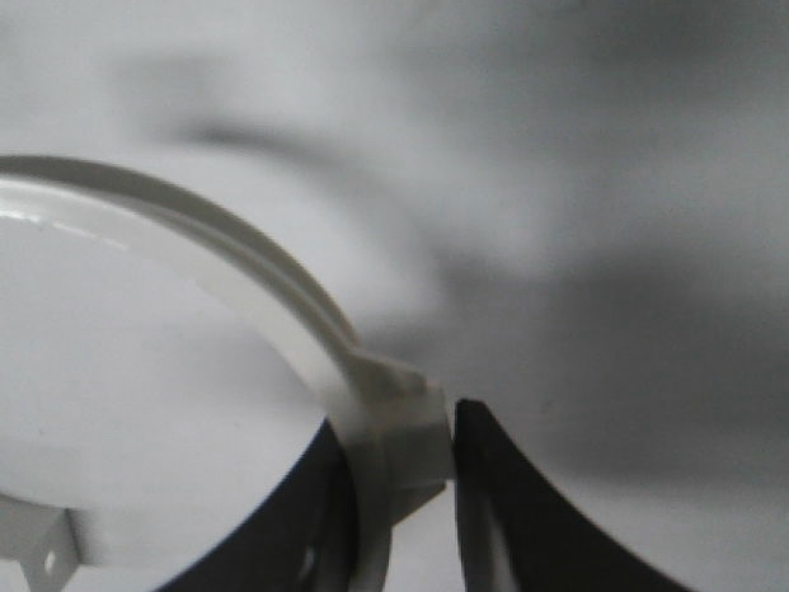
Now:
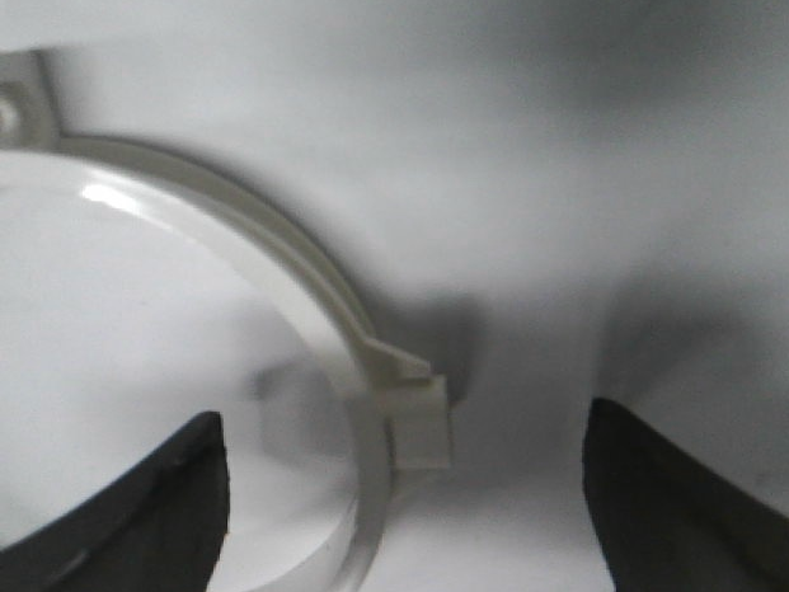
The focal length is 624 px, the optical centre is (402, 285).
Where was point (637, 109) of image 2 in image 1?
[417, 86]
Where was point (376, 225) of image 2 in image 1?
[218, 173]
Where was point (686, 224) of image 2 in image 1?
[463, 182]
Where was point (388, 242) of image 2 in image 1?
[228, 188]
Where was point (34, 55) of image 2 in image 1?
out of view
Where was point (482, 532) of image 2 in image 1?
hidden
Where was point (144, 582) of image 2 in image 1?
on the gripper
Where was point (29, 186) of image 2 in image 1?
out of view
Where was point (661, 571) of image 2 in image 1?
on the gripper
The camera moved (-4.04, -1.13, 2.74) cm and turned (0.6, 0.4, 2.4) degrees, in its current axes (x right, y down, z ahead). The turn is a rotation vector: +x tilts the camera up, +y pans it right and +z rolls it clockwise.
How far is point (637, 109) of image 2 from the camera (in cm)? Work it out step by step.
Same point in image 1: (417, 86)
Lens distortion: small
With the camera's turn undone = (417, 86) rotated by (-0.6, -0.4, -2.4) degrees = (404, 93)
Parallax in x = 404 - 637 = -233 px
Pixels from centre = 404 - 402 = 2 px
Depth = (focal length * move right - pixels from centre * move ahead) / parallax = (624 * (-4.04) - 2 * 2.74) / (-233) = (-2520.96 - 5.48) / (-233) = -2526.44 / (-233) = 10.8 cm
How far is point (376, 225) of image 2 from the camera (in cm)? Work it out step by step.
Same point in image 1: (218, 173)
Lens distortion: small
With the camera's turn undone = (218, 173) rotated by (-0.6, -0.4, -2.4) degrees = (209, 187)
Parallax in x = 209 - 376 = -167 px
Pixels from centre = 209 - 402 = -193 px
Depth = (focal length * move right - pixels from centre * move ahead) / parallax = (624 * (-4.04) - (-193) * 2.74) / (-167) = (-2520.96 - (-528.82)) / (-167) = -1992.14 / (-167) = 11.9 cm
